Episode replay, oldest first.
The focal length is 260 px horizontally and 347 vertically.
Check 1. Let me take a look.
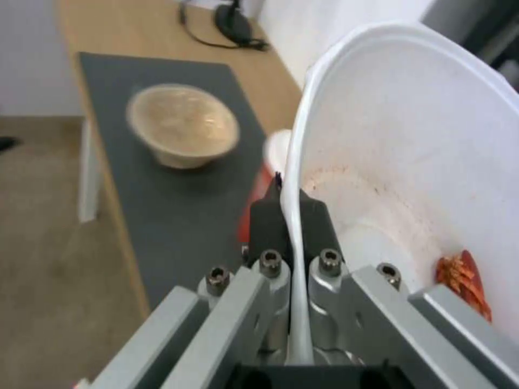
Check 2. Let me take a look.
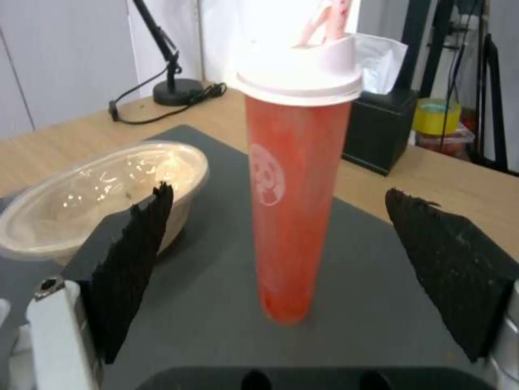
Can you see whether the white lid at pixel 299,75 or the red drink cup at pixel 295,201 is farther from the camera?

The red drink cup.

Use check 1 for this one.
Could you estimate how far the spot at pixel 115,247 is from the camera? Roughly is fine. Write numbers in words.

One thousand one hundred thirty-five millimetres.

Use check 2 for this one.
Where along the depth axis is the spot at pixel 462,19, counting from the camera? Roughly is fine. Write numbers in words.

One thousand five hundred fifty-nine millimetres.

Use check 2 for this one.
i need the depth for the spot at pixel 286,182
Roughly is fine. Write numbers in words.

One hundred eighty-one millimetres.

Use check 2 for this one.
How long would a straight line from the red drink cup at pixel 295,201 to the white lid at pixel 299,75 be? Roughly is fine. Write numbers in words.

Sixty-five millimetres.

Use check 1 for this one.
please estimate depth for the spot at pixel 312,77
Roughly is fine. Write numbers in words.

One hundred thirty-four millimetres.

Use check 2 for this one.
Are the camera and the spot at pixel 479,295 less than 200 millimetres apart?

Yes.

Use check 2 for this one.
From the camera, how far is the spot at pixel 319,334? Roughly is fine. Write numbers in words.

Two hundred forty-nine millimetres.

